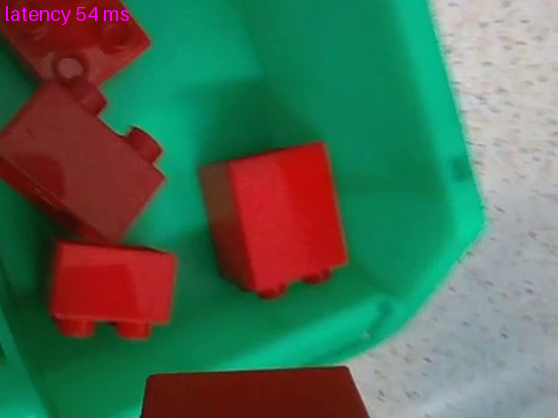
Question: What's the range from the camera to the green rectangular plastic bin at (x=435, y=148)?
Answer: Somewhere near 14.5 cm.

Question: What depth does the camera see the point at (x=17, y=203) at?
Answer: It's 17.3 cm away.

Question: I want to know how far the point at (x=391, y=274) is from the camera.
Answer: 17.5 cm or so.

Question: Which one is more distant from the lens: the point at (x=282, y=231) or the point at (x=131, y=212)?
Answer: I think the point at (x=282, y=231).

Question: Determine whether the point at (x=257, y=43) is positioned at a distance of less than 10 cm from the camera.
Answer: No

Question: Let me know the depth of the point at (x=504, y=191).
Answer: I'd estimate 25.6 cm.

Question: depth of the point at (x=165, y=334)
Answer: Roughly 18.4 cm from the viewpoint.

